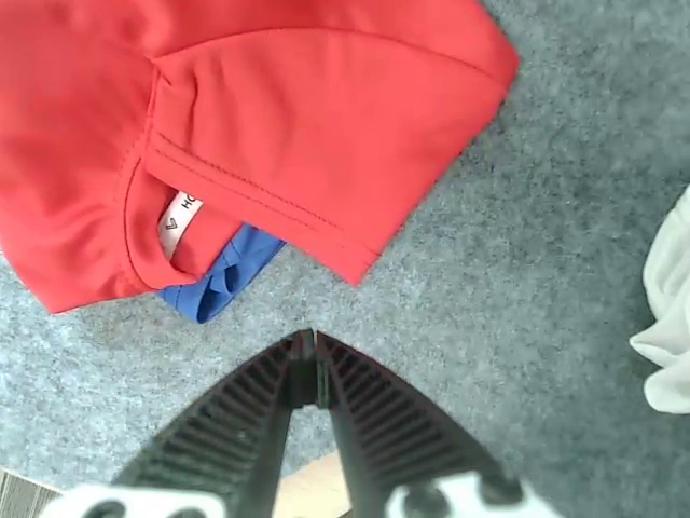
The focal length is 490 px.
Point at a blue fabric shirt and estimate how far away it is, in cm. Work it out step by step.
Location: (250, 250)
Edges: (179, 310), (272, 236)
Size in pixels = sqrt((272 - 179)^2 + (310 - 236)^2) = 119 px
Actual size ≈ 5.3 cm
Depth = focal length * actual size / size in pixels = 490 * 5.3 / 119 = 21.8 cm
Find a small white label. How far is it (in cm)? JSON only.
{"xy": [185, 205], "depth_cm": 19.3}
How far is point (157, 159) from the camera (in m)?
0.168
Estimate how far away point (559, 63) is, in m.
0.199
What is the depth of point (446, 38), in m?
0.182
